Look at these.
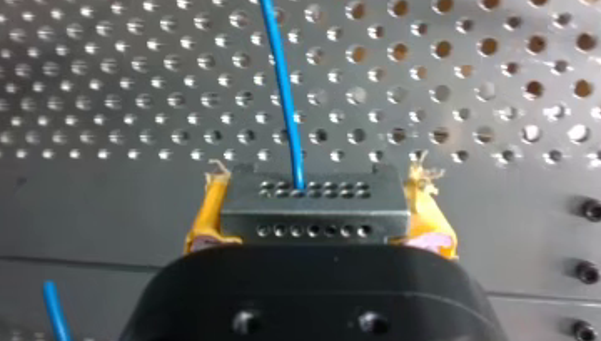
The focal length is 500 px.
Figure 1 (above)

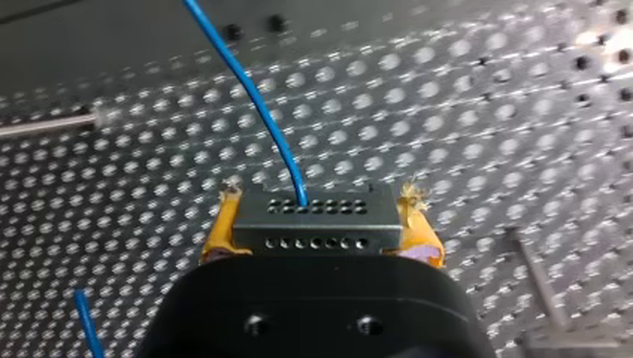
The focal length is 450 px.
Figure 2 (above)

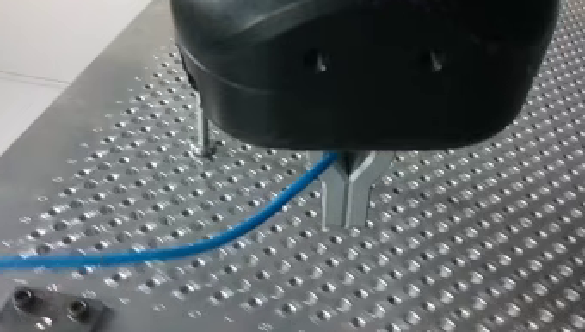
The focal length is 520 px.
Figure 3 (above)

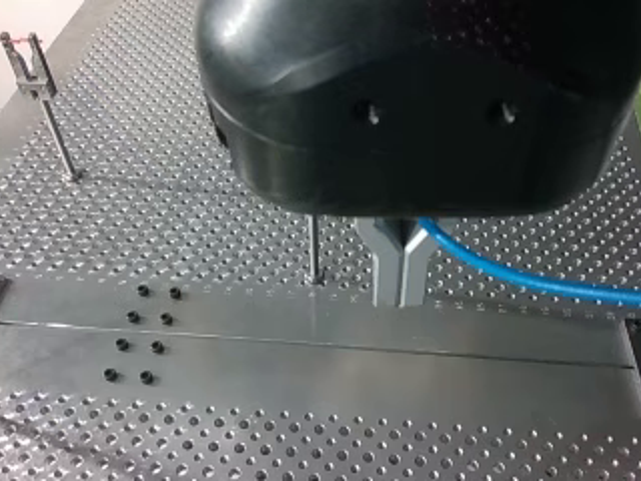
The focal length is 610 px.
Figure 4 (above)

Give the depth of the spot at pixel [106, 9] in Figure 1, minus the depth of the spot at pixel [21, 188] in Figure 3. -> -7.9 cm
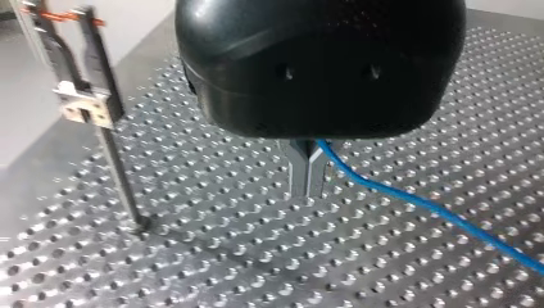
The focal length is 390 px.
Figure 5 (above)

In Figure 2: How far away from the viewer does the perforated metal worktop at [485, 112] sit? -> 26.1 cm
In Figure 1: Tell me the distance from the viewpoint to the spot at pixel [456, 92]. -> 23.0 cm
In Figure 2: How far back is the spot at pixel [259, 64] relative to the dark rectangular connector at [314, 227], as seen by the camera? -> 17.6 cm
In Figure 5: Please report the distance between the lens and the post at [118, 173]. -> 25.5 cm
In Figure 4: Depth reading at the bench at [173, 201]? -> 66.7 cm
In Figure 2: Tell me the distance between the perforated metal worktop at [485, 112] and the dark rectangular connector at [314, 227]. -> 18.5 cm
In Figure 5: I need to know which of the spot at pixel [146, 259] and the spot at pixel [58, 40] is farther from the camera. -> the spot at pixel [146, 259]
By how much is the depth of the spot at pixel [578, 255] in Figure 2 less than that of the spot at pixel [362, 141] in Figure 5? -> 10.6 cm
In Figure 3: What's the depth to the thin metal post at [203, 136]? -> 39.1 cm
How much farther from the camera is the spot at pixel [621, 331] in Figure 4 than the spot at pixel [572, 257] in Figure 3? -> 19.8 cm
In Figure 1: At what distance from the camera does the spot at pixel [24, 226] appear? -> 32.7 cm
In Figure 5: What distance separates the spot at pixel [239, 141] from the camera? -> 36.8 cm
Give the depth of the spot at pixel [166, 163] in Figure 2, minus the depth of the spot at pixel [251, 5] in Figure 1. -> 8.1 cm
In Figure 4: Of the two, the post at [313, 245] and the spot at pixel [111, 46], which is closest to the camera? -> the post at [313, 245]
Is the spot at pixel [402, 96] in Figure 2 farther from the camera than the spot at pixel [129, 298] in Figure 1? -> no
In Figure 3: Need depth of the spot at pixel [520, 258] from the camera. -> 34.0 cm
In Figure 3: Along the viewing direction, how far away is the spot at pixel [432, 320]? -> 29.8 cm
